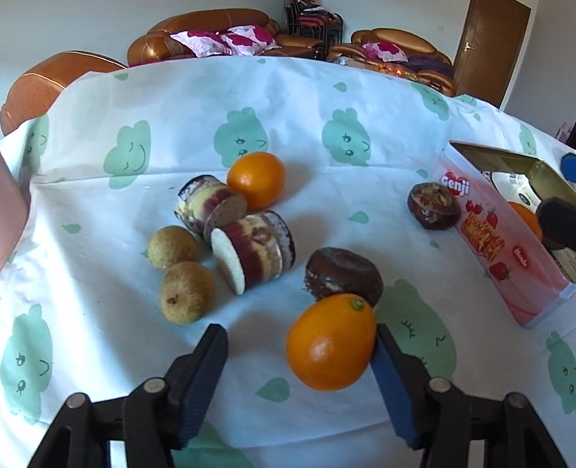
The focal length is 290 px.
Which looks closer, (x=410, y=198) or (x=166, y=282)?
(x=166, y=282)

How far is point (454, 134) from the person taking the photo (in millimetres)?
255

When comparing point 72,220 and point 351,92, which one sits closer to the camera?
point 72,220

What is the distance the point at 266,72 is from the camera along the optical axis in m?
0.237

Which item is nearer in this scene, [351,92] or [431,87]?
[351,92]

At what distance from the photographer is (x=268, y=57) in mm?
244

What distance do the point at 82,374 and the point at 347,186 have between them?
8.03 inches

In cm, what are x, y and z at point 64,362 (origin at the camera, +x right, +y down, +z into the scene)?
(-10.8, 5.8, 9.4)

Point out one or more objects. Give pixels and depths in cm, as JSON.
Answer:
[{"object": "orange", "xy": [330, 342], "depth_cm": 9.0}, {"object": "door", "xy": [493, 52], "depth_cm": 265.1}, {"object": "dark brown fruit", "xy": [344, 272], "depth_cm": 12.1}, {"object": "lone dark wrinkled fruit", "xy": [434, 206], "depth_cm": 17.6}, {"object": "pink tin", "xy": [495, 237], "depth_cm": 15.4}, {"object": "cloud-print tablecloth", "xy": [351, 94], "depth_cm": 24.4}]

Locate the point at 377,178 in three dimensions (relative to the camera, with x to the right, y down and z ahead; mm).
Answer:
(72, -46, 220)

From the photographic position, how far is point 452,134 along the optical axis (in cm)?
25.6

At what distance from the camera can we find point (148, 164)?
0.206 meters

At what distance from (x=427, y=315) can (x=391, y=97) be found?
0.709 ft

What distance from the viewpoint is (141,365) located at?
0.338 feet

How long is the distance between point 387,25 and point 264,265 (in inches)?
175.61

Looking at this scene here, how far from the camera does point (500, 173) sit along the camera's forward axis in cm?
24.7

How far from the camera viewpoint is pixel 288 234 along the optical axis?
13.3cm

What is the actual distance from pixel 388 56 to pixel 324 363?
3.610 meters
